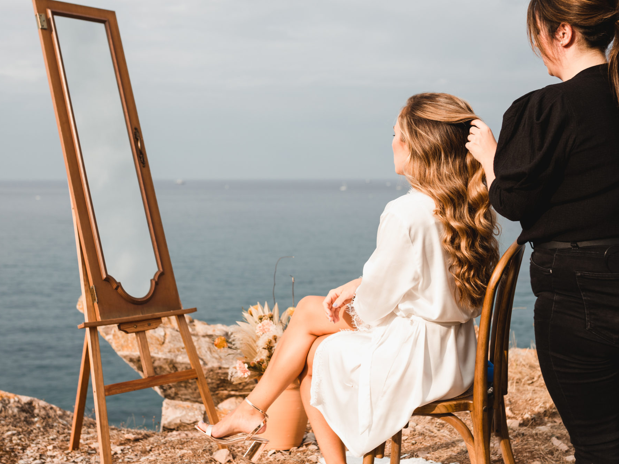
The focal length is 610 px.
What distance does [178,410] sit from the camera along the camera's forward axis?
15.0 feet

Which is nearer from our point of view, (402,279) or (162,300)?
(402,279)

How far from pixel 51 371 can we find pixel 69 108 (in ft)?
38.7

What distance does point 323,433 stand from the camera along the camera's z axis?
8.56 ft

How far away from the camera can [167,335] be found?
479cm

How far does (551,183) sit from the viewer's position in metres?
1.80

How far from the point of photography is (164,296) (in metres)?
3.57

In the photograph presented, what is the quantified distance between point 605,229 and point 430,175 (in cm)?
67

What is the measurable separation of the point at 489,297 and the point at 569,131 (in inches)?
26.4

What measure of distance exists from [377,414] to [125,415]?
364 inches

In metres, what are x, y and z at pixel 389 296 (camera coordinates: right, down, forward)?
(0.29, 0.24, 2.26)

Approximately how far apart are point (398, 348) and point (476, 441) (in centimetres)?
47

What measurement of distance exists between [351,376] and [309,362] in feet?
1.00

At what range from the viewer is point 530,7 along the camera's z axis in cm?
191

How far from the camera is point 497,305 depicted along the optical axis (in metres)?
2.32

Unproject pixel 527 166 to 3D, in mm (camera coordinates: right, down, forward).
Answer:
(628, -188, 1759)

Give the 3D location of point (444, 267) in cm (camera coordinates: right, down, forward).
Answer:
(50, 13, 225)

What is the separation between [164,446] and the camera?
11.9ft

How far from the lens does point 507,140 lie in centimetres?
189

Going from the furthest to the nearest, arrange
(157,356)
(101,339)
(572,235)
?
(101,339)
(157,356)
(572,235)

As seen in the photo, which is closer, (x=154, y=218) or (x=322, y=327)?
(x=322, y=327)

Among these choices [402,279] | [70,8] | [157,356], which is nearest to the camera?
[402,279]

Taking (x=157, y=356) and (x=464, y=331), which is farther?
(x=157, y=356)
